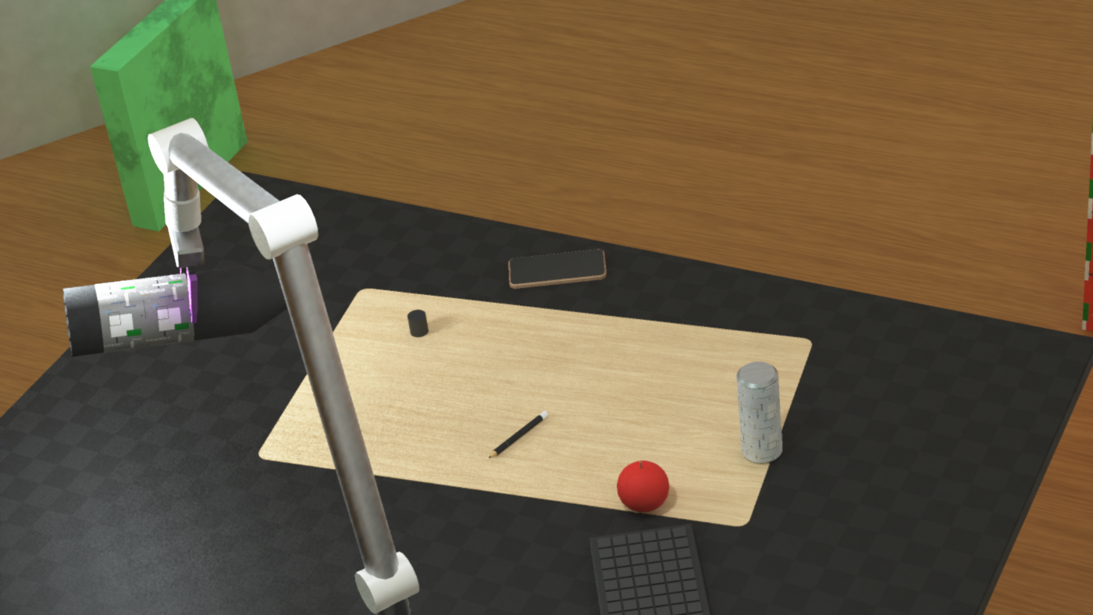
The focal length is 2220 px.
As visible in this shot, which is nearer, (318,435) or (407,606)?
(407,606)

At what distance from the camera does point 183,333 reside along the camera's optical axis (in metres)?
2.844

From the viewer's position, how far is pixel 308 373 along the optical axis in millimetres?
2424

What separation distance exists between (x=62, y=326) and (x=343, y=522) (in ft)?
6.275

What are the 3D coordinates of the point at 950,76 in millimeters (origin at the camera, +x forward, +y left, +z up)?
(5026, -915, 524)

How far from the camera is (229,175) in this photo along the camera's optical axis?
2492 mm

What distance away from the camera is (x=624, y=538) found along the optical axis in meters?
2.773

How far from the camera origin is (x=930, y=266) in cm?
447.1

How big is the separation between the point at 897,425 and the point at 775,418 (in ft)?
0.600

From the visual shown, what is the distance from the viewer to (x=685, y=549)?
9.013ft

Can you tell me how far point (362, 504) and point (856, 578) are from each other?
628mm

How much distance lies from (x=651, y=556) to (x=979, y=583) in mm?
399

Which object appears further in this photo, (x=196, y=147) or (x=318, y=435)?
(x=318, y=435)

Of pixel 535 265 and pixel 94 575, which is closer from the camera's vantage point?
pixel 94 575

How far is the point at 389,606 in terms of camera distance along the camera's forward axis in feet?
8.402

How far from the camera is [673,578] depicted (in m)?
2.708

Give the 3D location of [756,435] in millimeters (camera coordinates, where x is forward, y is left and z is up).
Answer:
(2848, -270, -164)
